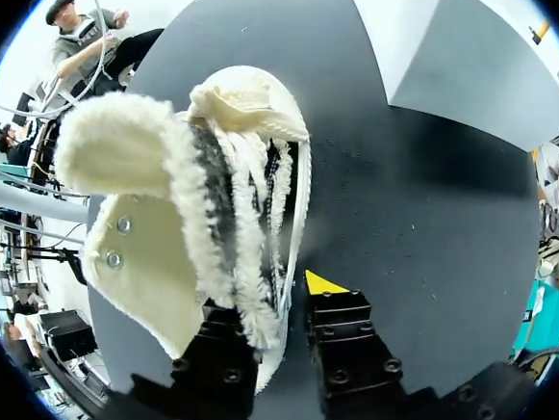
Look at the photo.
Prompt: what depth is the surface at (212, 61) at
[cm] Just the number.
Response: 19.1

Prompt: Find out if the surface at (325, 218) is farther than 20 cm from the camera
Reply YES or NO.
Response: NO

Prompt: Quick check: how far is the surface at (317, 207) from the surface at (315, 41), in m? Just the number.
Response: 0.196

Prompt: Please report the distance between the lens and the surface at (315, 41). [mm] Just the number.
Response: 175

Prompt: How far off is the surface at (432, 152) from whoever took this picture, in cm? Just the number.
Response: 14.4

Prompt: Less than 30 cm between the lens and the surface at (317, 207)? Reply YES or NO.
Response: YES

